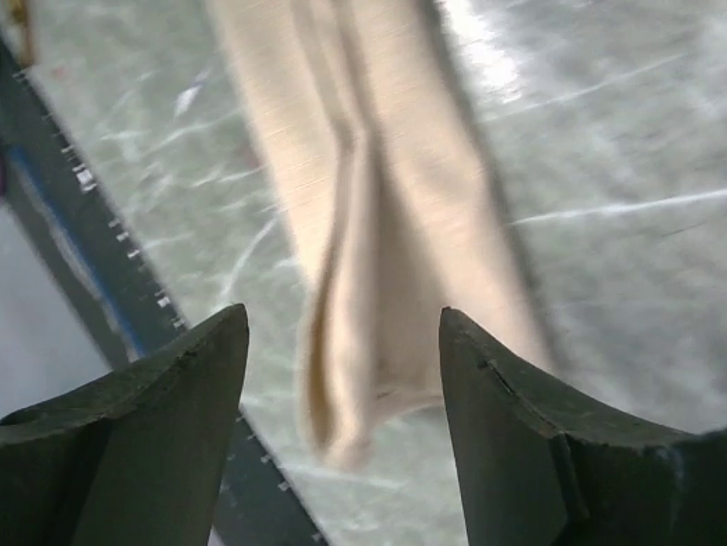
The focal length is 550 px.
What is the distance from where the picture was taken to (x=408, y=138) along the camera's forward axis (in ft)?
0.69

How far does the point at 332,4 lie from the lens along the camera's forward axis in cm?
20.3

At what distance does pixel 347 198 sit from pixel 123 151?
0.19m

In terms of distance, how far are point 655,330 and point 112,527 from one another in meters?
0.18

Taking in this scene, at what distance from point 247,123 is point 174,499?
20.4cm

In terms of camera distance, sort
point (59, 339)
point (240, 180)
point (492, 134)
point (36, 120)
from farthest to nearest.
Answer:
point (59, 339) → point (36, 120) → point (240, 180) → point (492, 134)

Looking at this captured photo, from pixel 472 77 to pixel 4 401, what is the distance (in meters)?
0.66

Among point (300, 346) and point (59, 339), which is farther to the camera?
point (59, 339)

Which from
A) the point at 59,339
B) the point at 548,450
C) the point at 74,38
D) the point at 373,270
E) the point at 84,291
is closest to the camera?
the point at 548,450

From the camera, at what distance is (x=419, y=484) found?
281 mm

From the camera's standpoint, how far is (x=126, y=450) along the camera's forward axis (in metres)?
0.07

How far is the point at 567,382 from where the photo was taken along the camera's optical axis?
0.21 meters

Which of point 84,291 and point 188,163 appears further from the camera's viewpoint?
point 84,291

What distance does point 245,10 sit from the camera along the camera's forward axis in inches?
8.90

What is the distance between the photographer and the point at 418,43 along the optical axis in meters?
0.20

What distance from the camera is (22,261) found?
460mm

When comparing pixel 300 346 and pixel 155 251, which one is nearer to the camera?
pixel 300 346

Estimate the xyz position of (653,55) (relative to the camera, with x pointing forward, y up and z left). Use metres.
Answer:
(0.160, 0.065, -0.086)

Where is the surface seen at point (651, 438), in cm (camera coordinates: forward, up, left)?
(6.2, -1.9, -3.2)

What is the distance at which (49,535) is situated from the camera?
0.06m

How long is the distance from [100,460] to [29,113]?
39.3 centimetres

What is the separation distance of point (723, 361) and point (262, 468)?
0.902 feet

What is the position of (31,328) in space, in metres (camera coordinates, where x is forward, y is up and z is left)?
(0.500, -0.051, 0.306)
